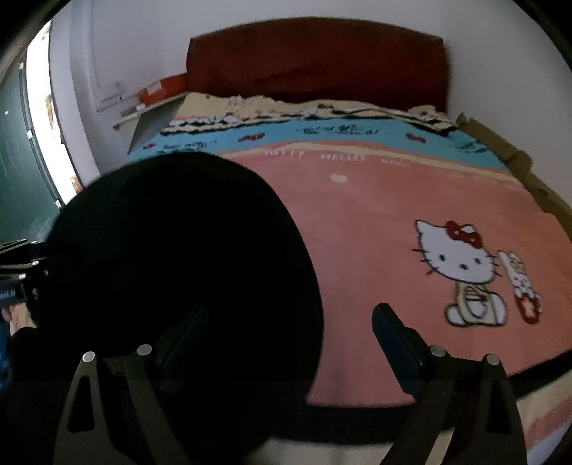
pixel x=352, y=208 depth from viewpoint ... 34.9 cm
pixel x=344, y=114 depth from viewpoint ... 73.9 cm
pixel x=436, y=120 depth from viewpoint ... 68.1 cm
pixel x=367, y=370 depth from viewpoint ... 17.6 cm
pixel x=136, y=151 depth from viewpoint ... 74.0 cm
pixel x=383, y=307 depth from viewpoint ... 9.9 cm
